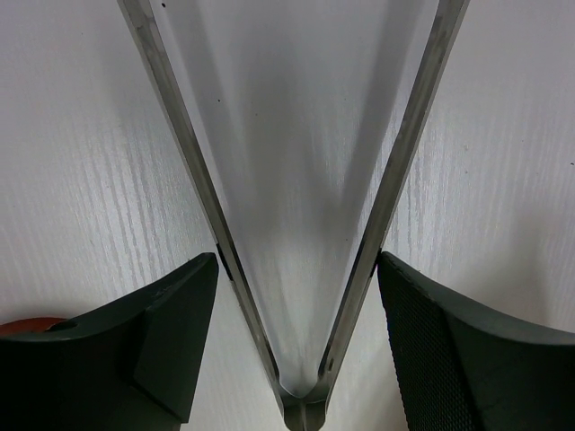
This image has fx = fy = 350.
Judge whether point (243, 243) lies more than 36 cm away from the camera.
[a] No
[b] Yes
a

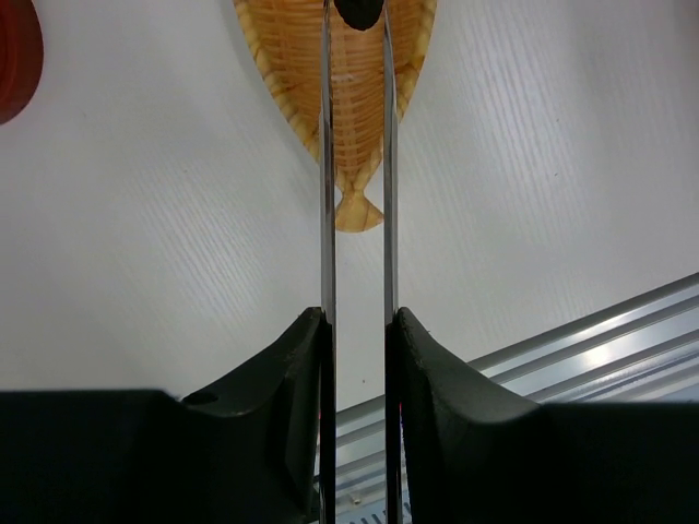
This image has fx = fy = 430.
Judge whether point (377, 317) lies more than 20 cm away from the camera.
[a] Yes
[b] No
a

